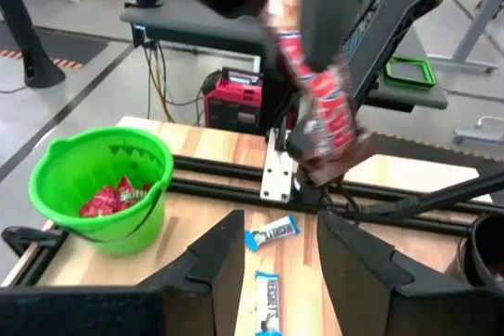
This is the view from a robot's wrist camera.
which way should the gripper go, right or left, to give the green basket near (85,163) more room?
right
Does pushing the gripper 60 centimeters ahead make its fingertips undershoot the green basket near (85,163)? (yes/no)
no
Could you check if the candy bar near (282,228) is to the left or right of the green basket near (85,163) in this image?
right
